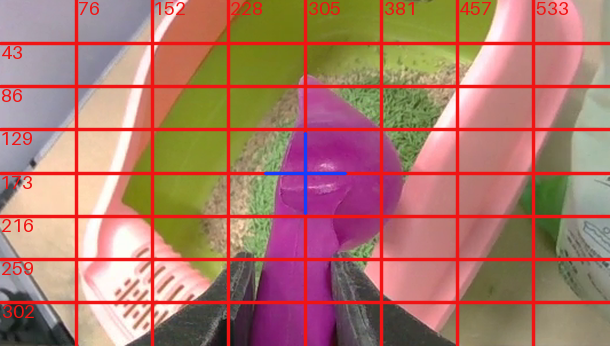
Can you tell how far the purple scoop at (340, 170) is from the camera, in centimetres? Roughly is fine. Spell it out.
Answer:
Seventeen centimetres
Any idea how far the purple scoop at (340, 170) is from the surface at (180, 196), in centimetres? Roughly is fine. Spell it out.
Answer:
Thirty-one centimetres
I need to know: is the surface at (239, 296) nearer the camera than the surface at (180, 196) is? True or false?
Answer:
True
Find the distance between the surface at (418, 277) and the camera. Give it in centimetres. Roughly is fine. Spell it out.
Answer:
Twenty-five centimetres
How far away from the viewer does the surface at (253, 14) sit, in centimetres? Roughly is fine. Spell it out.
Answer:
Forty-five centimetres
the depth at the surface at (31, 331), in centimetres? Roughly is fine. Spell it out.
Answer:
Forty-eight centimetres
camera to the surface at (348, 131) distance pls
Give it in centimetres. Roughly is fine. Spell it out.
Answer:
Eighteen centimetres
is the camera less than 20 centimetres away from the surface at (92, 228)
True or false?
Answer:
False
